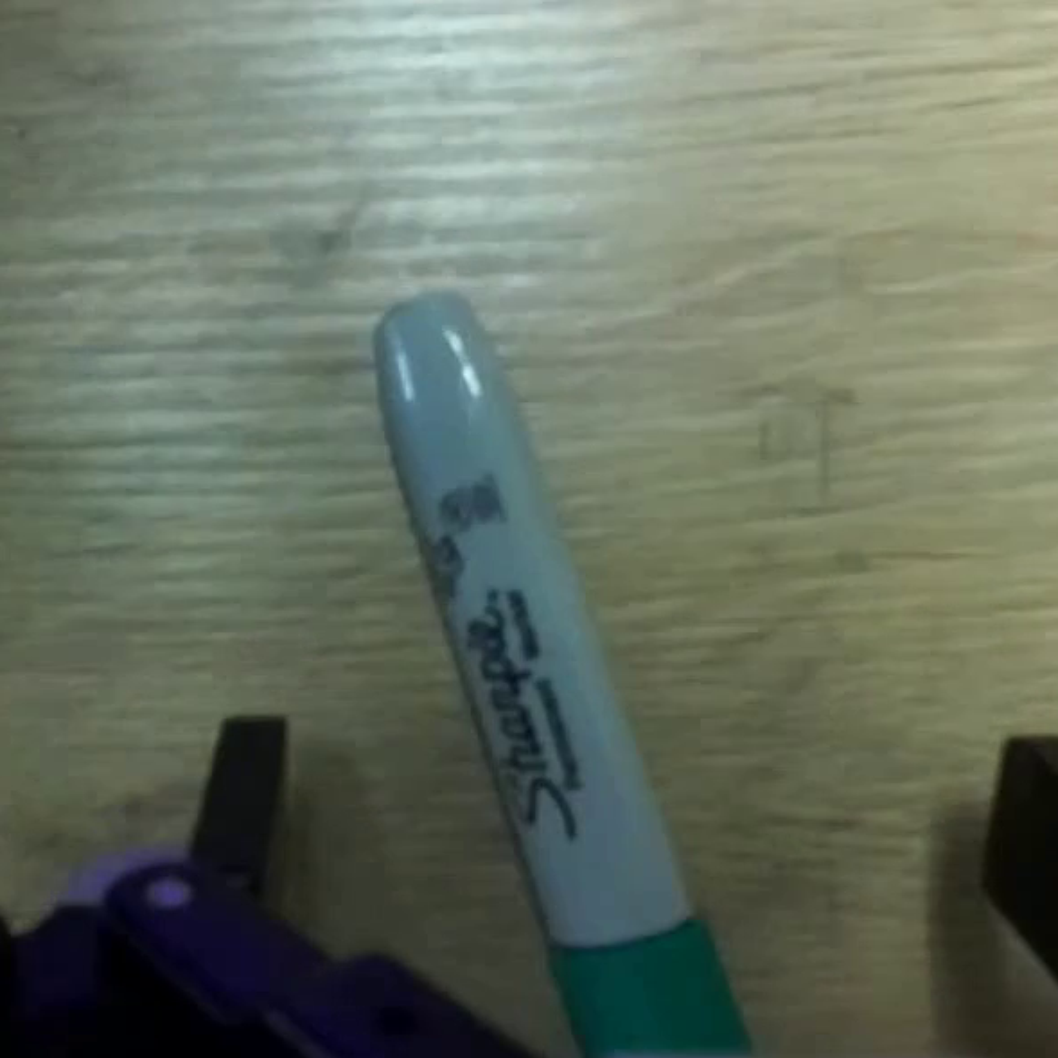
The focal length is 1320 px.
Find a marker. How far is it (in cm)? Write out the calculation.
Pixel: (631, 949)
Opposite edges: (473, 714), (606, 665)
Size in pixels = √((606 - 473)² + (714 - 665)²) = 142 px
True size ≈ 1.9 cm
Depth = focal length × true size / size in pixels = 1320 × 1.9 / 142 = 17.7 cm
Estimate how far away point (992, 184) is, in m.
0.183
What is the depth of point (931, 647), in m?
0.185
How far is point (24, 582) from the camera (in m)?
0.190
